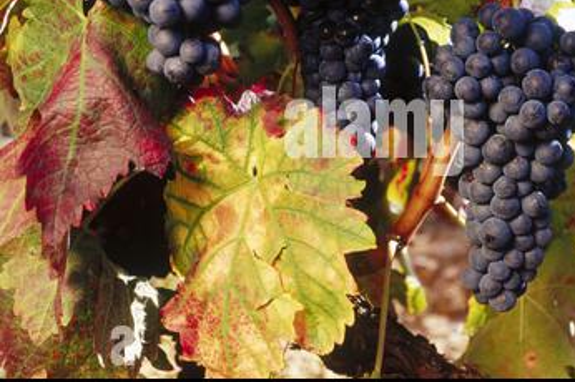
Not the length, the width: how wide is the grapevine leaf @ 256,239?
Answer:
Approximately 11.1 centimeters
